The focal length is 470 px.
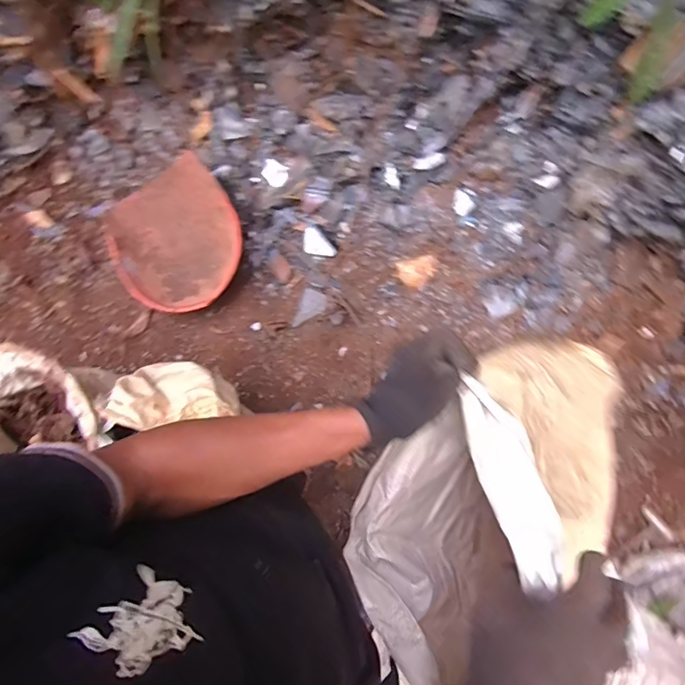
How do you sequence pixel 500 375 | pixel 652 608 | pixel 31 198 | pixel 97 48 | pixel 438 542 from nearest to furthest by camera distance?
pixel 500 375 < pixel 438 542 < pixel 652 608 < pixel 97 48 < pixel 31 198

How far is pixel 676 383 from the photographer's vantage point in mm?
1205

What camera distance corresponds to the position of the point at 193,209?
1375mm

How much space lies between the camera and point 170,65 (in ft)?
4.467

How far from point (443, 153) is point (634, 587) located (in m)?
1.182

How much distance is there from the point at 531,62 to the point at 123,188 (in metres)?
1.158

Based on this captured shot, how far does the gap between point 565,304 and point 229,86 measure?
114.0 centimetres

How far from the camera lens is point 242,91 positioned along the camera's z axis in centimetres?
137.1

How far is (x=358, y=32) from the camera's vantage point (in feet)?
4.143

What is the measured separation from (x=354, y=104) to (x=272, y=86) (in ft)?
0.801

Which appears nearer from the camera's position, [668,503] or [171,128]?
[668,503]

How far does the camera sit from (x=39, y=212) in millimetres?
1360

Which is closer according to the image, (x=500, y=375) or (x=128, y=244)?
(x=500, y=375)

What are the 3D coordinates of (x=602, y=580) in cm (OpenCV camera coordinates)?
(22.5, 20.6, 40.7)

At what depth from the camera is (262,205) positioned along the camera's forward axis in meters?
1.387

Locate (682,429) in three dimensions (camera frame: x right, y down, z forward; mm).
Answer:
(868, 223, 1199)

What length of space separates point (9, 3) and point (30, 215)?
0.513 metres

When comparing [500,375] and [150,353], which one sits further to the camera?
[150,353]

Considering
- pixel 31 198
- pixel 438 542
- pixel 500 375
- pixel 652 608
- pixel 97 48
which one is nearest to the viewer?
pixel 500 375

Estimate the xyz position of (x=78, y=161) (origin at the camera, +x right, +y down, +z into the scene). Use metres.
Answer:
(-0.790, -0.542, 1.398)

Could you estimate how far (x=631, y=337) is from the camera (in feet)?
3.903

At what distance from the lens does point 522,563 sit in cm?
43.4

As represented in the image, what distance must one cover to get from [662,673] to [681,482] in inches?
16.95
